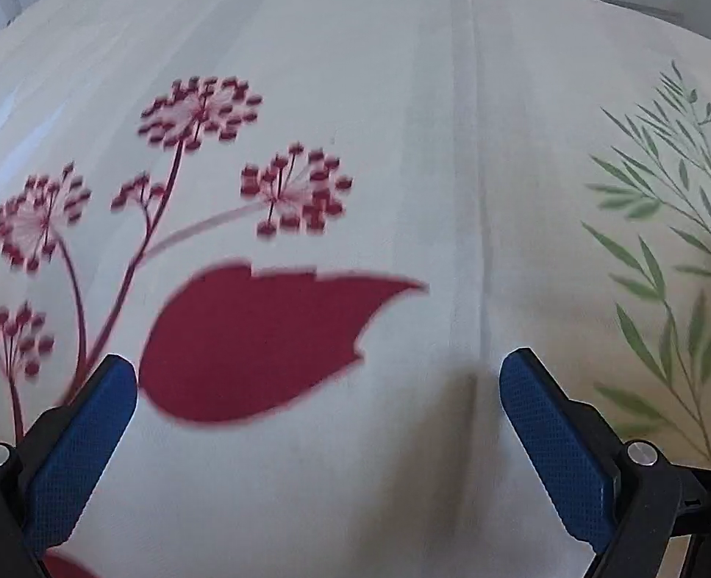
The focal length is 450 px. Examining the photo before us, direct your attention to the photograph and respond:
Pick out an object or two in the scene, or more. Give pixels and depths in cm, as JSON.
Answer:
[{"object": "cloth-covered counter", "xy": [458, 71], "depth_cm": 19.0}, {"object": "red leaf", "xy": [267, 329], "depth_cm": 12.8}]

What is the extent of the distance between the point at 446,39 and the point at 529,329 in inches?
6.33

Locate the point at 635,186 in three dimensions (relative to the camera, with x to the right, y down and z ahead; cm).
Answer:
(11.6, -3.8, 15.6)

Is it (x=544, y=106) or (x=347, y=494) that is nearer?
(x=347, y=494)

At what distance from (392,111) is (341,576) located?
0.542 ft

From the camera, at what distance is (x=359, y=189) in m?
0.154

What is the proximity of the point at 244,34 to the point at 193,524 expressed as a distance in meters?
0.227

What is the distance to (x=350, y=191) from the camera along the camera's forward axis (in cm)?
15.3

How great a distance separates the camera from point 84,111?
0.590 feet

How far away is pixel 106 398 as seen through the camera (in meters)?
0.092

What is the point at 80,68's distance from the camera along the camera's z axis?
0.201 m

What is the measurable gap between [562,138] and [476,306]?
93 mm

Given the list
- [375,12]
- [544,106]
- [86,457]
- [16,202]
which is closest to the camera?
[86,457]

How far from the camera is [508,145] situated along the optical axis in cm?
16.5

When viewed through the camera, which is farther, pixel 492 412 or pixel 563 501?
pixel 492 412

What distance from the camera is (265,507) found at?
0.339ft

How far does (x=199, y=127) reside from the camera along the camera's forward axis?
0.171 m

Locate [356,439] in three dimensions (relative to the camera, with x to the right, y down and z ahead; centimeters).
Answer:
(0.1, 3.9, 11.3)
